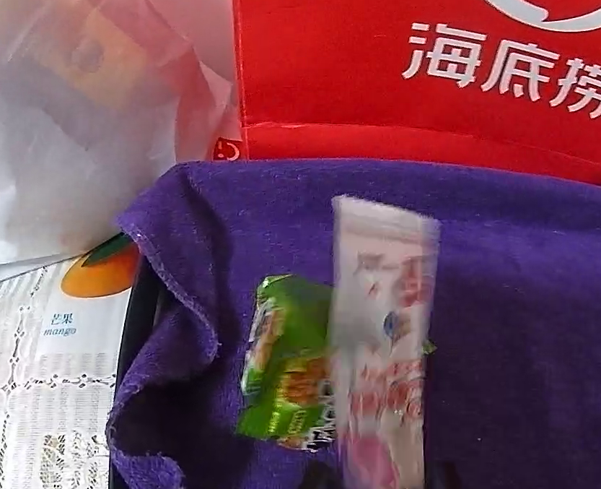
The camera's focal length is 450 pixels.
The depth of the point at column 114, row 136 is 174 mm.
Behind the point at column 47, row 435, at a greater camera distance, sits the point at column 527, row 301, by 36 mm.
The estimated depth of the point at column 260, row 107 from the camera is 185 mm.
